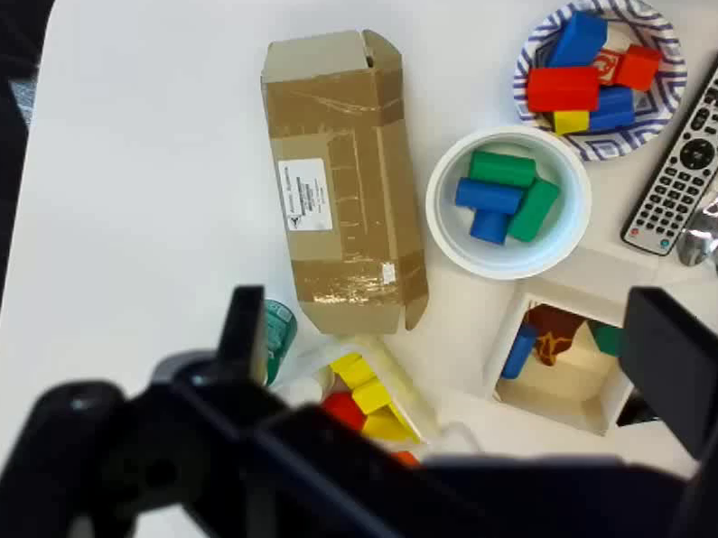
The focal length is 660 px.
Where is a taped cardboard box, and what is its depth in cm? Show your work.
Position in the image: (353, 194)
Edges: (326, 34), (365, 335)
Apparent span = √((365 - 326)² + (335 - 34)²) = 304 px
Actual span ≈ 31.3 cm
Distance from the camera = focal length · actual span / apparent span = 660 · 31.3 / 304 = 68.0 cm
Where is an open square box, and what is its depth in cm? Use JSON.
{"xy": [561, 385], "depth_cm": 73.6}
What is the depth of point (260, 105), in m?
0.71
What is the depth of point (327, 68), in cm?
62.8
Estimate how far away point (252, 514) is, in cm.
9.7
